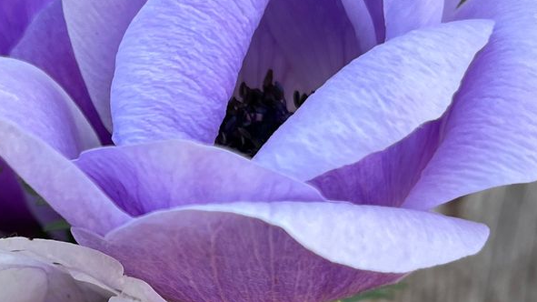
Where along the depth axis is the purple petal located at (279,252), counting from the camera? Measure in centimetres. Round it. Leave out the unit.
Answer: 18
